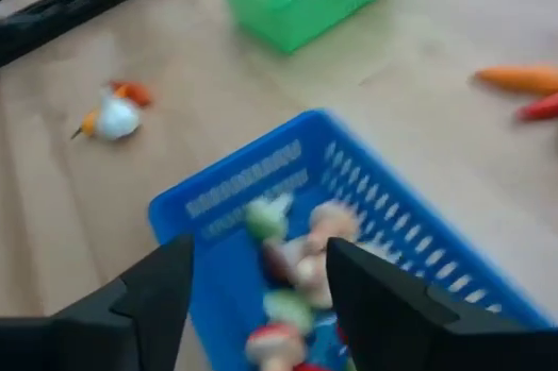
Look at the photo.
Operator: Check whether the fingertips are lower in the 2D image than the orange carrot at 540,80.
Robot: yes
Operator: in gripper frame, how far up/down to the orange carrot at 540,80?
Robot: up 4.4cm
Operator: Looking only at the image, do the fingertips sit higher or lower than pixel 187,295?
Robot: higher
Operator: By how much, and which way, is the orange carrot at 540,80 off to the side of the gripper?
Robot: right 19.1cm
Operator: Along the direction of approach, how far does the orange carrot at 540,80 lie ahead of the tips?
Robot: roughly 14.0cm
